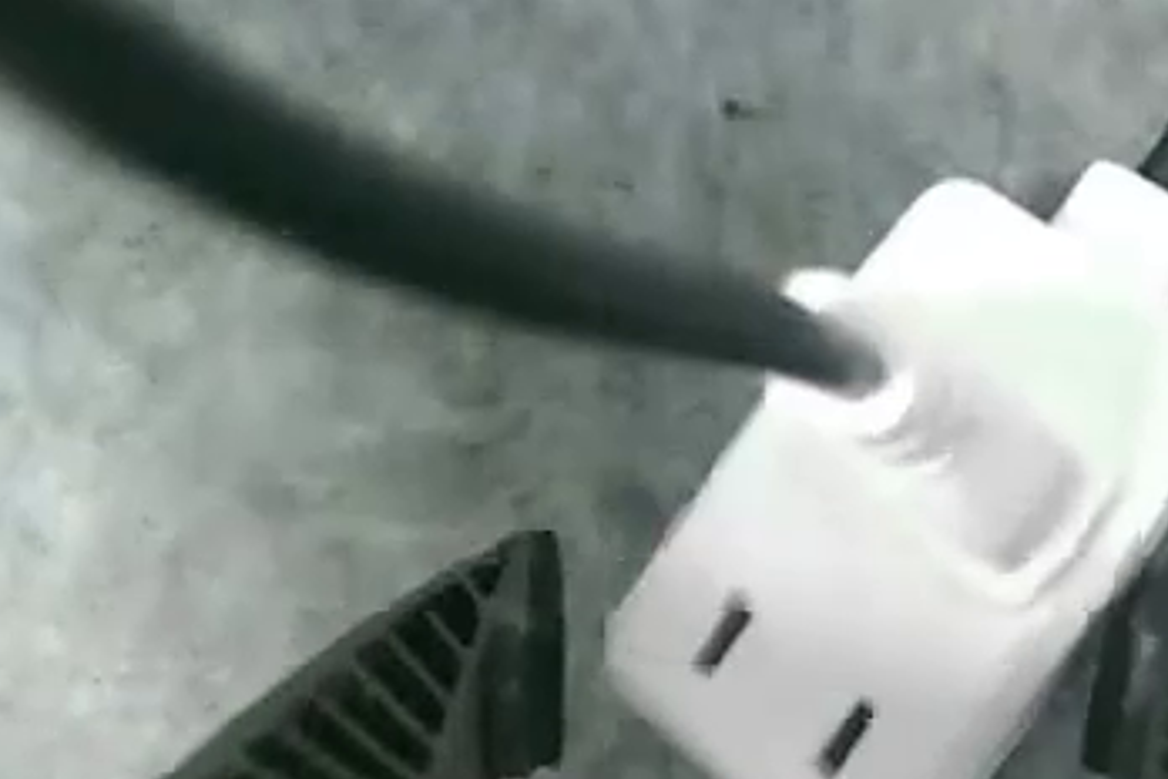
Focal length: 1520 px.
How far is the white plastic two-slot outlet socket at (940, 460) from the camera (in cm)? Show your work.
True span ≈ 6.0 cm
Endpoints: (715, 776), (1142, 178)
Span in pixels = √((1142 - 715)² + (776 - 178)²) = 735 px
Depth = focal length · true span / span in pixels = 1520 · 6.0 / 735 = 12.4 cm
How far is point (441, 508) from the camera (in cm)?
15.0
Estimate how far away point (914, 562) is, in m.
0.114
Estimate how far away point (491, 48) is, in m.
0.161
